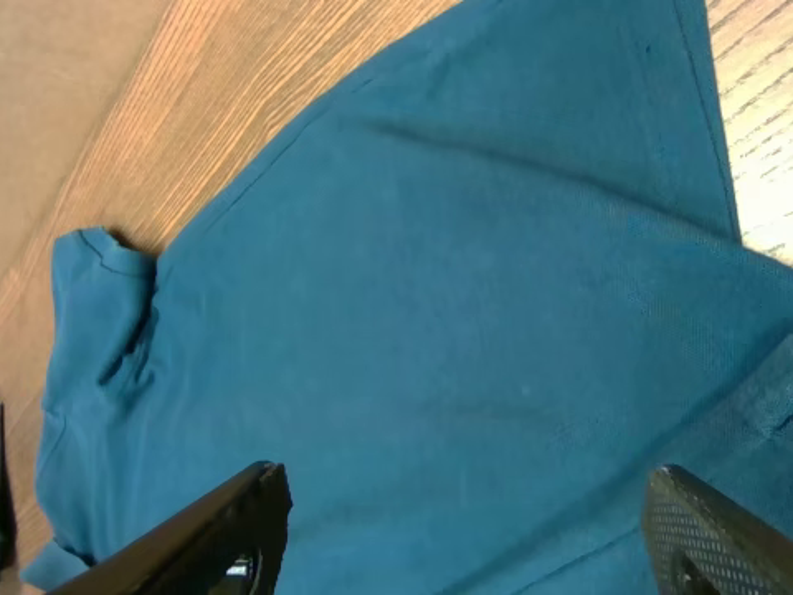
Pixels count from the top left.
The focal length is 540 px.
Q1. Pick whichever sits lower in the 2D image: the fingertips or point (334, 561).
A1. point (334, 561)

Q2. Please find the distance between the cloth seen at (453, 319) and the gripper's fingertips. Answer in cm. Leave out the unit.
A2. 17.2

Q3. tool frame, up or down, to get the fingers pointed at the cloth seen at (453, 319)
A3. down

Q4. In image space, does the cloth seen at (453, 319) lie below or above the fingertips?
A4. above

